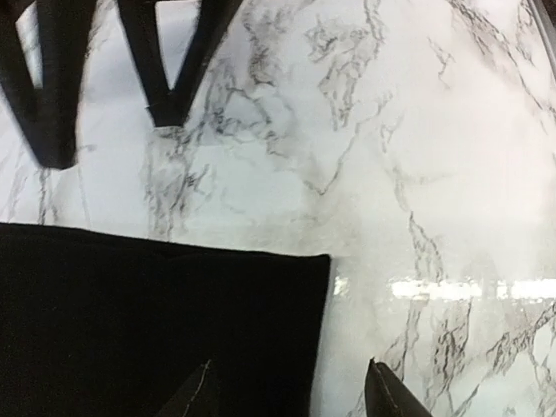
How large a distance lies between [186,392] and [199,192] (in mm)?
106

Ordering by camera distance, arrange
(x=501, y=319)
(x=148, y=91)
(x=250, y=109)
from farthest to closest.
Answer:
(x=250, y=109) → (x=148, y=91) → (x=501, y=319)

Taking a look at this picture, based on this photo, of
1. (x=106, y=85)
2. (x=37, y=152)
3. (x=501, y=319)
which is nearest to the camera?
(x=37, y=152)

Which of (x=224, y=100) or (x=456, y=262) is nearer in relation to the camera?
(x=456, y=262)

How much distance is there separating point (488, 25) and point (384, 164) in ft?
0.351

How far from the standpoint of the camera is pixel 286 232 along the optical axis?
0.149 meters

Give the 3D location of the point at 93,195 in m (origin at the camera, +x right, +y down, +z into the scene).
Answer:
(-0.112, -0.008, 0.184)

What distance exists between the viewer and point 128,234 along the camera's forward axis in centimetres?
17.1

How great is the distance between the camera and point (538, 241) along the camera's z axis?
4.62 inches

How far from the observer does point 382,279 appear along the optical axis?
0.134 m

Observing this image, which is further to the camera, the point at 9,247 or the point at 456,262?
the point at 9,247

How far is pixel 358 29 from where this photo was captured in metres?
0.161

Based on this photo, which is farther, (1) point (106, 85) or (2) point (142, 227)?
(1) point (106, 85)

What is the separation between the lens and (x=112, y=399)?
13.7 centimetres

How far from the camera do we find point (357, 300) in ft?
0.441

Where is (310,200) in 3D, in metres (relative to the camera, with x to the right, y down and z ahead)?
(0.014, -0.004, 0.149)

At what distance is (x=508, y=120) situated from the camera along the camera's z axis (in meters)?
0.131

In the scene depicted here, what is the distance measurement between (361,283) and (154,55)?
13.4cm

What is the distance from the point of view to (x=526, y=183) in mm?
124

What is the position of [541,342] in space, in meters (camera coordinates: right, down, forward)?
(0.114, 0.059, 0.108)

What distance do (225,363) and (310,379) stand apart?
37 millimetres

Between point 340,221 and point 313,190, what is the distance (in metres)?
0.019
